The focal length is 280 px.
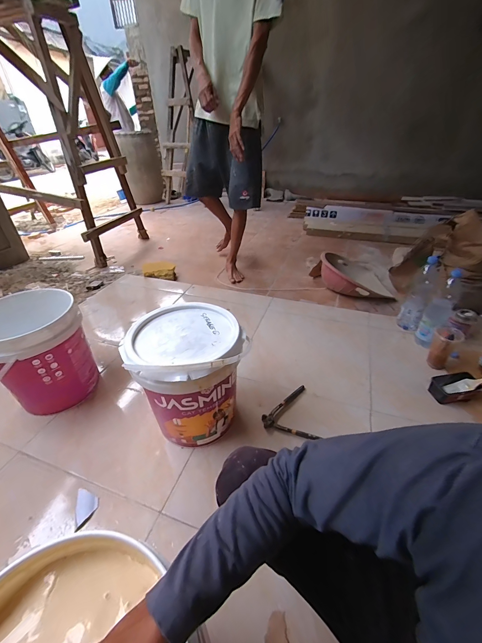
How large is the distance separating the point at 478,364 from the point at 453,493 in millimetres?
1244

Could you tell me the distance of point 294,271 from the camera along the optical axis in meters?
1.775

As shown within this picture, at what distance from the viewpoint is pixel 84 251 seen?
2.285m

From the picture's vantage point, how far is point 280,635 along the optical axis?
53.0 centimetres

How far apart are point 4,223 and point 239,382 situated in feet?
6.583

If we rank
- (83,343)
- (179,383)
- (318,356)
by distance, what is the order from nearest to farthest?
1. (179,383)
2. (83,343)
3. (318,356)

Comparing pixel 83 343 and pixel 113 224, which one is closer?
pixel 83 343

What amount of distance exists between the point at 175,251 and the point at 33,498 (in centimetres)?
172.0

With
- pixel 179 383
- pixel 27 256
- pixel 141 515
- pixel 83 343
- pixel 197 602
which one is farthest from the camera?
pixel 27 256

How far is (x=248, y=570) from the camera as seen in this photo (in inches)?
11.26

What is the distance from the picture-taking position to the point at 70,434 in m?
0.873

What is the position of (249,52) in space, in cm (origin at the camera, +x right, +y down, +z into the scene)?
(3.5, -113.6, 117.9)

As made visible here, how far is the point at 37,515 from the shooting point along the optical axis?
0.693 metres

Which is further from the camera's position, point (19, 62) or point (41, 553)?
point (19, 62)

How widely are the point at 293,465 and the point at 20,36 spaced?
2.647m

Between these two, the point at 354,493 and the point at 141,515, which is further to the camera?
the point at 141,515

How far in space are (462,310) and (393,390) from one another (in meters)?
0.627

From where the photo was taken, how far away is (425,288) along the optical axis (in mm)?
1148

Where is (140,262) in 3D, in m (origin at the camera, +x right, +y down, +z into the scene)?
(-0.721, -0.424, 2.006)

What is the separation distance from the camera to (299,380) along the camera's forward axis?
1047 millimetres

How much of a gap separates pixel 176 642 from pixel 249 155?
64.42 inches

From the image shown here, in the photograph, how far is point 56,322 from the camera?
81.8cm

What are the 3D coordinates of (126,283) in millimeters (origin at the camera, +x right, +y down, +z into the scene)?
(-693, -232, 1689)
